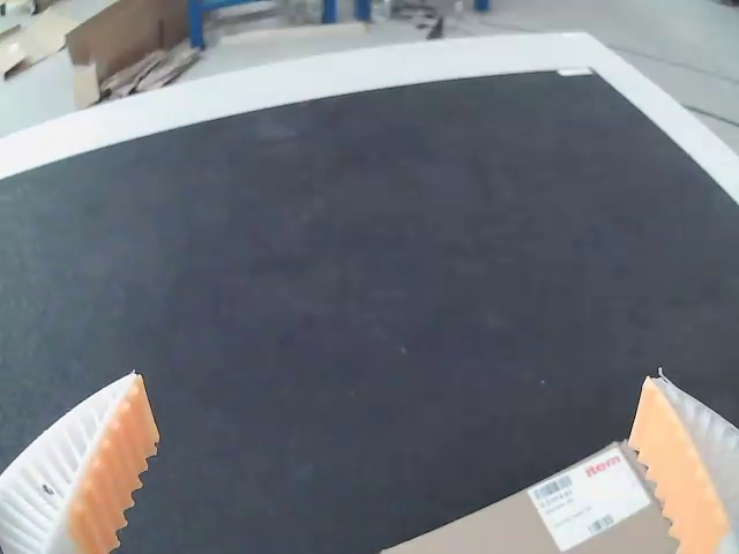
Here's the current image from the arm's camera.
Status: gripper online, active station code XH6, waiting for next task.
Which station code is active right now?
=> XH6
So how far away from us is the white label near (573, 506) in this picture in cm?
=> 33.9 cm from the camera.
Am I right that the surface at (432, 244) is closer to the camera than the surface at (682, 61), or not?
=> yes
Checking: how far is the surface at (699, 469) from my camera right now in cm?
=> Approximately 9.4 cm.
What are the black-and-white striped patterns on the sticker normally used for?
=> Scanning to identify an item
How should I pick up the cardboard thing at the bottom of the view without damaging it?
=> Grip it gently by its sides so the cardboard doesn't get crushed.
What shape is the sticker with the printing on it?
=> It is rectangular.
